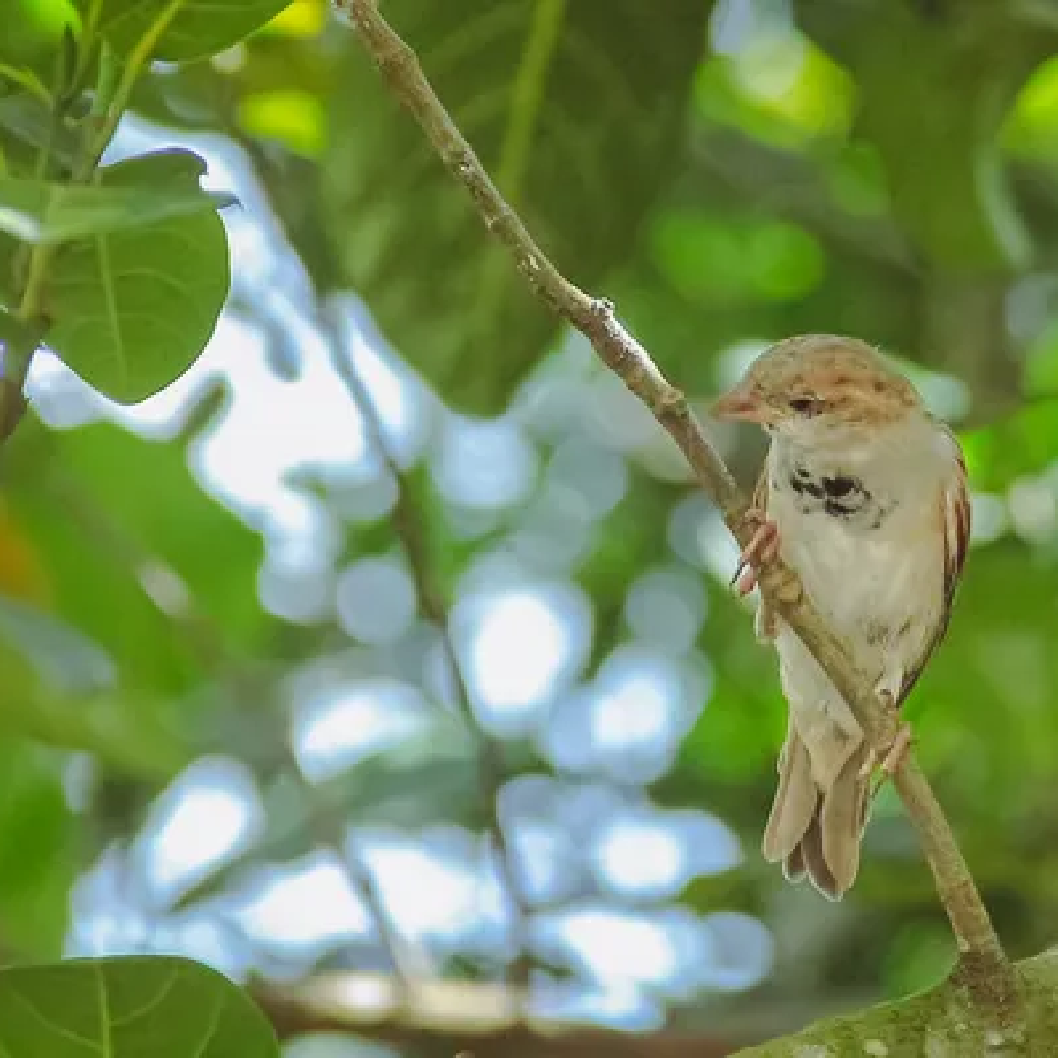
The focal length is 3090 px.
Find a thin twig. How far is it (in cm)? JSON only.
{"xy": [452, 658], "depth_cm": 86.5}
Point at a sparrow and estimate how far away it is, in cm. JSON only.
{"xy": [852, 568], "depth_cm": 87.2}
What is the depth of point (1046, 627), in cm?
98.0
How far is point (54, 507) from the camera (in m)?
0.929
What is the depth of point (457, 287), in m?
0.870
